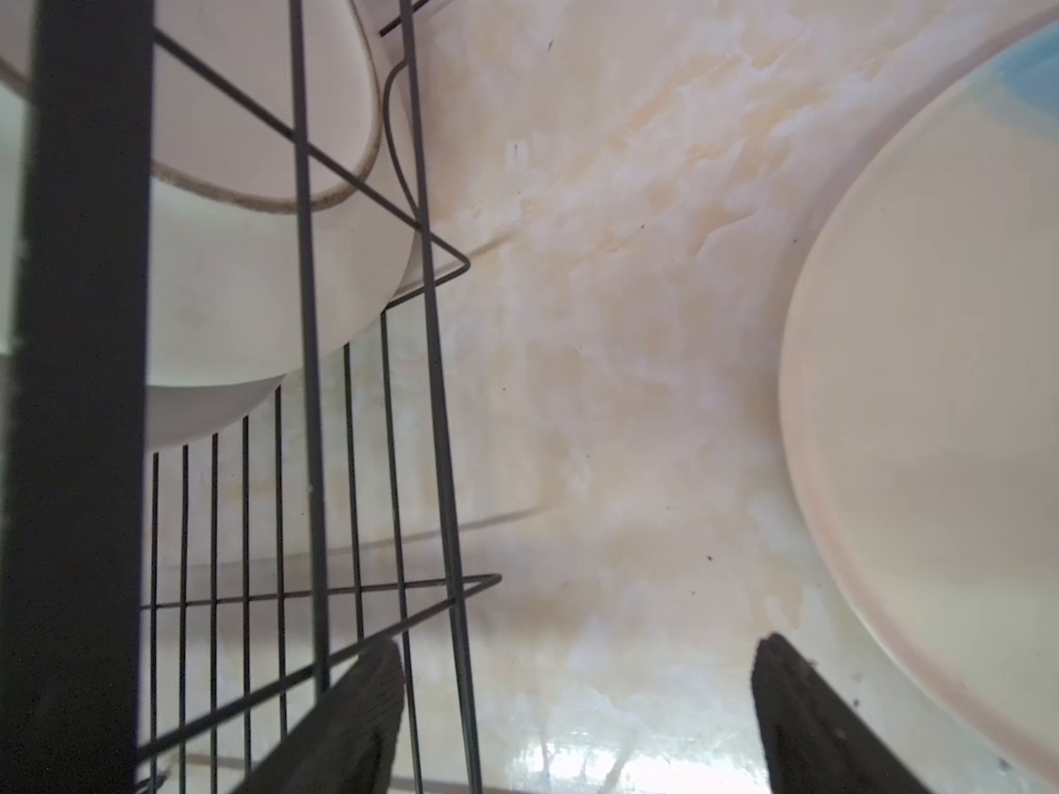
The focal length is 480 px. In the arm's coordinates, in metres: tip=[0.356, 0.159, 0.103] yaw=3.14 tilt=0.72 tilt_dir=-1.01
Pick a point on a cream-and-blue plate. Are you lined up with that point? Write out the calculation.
Cream-and-blue plate: at (1000, 409)
Going straight down, the gripper lands at: (674, 569)
Gap right in the picture ≈ 0.100 m
Gap up in the picture ≈ 0.052 m
Picture right, in the arm's axes = (cos(yaw), sin(yaw)) = (cos(3.14), sin(3.14)) = (-1.000, 0.002)
Picture up, in the arm's axes = (-sin(yaw), cos(yaw)) = (-0.002, -1.000)
Move = gap right × picture right + gap up × picture up = 0.100 × (-1.000, 0.002) + 0.052 × (-0.002, -1.000) = (-0.100, -0.052) m
Target = tip + move = (0.356, 0.159) + (-0.100, -0.052) = (0.256, 0.107) m
Distance to move = √((-0.100)² + (-0.052)²) = 0.113 m
Lined up (within 0.02 m)? 0.113 ≥ 0.02, so no
